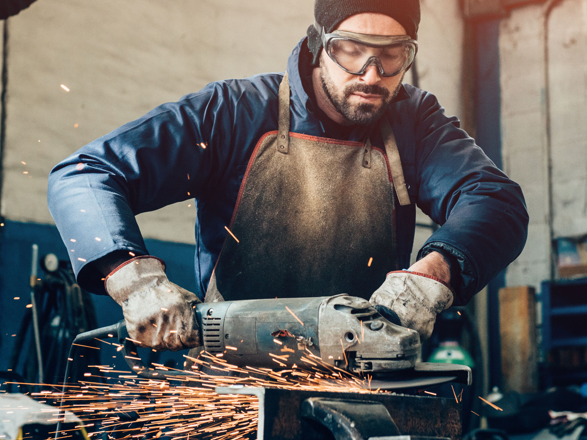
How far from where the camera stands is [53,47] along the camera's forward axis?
3.52m

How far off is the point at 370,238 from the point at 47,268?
1.81 m

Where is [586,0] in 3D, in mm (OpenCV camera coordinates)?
(2541, -1907, 5757)

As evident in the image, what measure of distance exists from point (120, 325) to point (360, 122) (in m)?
0.88

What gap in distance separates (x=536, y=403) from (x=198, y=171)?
11.5 ft

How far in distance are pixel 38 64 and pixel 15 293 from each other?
3.88 ft

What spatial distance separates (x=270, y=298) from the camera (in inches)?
73.3

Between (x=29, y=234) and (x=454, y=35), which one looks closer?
(x=29, y=234)

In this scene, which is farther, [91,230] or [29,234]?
[29,234]

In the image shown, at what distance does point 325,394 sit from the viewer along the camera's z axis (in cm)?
115

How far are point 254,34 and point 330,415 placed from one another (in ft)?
12.6

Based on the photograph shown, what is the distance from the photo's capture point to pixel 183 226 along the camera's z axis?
4069 millimetres

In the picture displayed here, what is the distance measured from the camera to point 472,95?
247 inches

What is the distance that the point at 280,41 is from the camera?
4.70m

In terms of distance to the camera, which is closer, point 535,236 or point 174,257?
point 174,257

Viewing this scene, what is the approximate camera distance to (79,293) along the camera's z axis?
318 cm

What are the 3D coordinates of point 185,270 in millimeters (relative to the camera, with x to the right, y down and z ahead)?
(-650, 307, 3995)

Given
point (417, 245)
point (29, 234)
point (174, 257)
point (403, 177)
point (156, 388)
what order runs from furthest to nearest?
point (417, 245)
point (174, 257)
point (29, 234)
point (403, 177)
point (156, 388)

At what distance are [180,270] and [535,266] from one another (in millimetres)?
3315

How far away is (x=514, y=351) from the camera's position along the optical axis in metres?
5.29

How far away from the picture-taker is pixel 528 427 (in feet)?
13.3

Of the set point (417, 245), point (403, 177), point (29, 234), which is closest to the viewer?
point (403, 177)

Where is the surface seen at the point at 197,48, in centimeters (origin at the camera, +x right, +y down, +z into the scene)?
(-61, -110, 424)
